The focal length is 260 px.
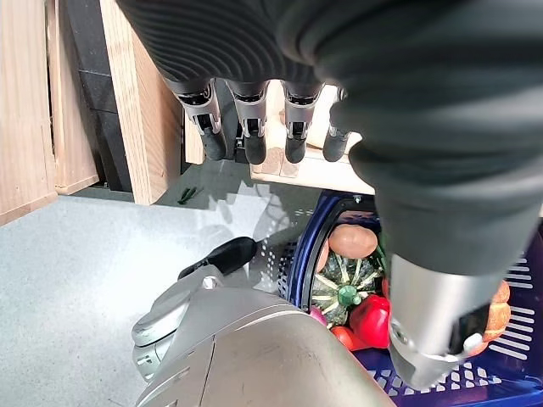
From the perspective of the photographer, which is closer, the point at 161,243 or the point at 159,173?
the point at 159,173

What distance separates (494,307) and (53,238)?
2.989ft

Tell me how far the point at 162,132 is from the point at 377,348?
49.9 cm

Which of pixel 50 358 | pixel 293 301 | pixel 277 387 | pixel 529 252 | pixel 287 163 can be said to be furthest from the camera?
pixel 50 358

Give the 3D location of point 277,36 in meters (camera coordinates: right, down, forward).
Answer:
(0.000, -0.043, 0.062)

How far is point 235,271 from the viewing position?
0.695 metres

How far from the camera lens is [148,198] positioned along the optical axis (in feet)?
0.866

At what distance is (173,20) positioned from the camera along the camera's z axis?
62mm

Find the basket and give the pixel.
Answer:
(307,255)

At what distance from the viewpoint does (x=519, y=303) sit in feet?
1.552

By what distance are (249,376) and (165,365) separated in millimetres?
78

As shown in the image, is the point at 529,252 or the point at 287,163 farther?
the point at 529,252

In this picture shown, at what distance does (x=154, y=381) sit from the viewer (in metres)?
0.166

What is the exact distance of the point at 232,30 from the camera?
0.064 m

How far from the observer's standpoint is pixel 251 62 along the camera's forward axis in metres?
0.075

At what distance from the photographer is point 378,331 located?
1.599 feet

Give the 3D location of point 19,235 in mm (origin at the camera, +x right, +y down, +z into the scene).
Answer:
(-603, 36, 622)

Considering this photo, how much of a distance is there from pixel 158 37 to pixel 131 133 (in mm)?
186
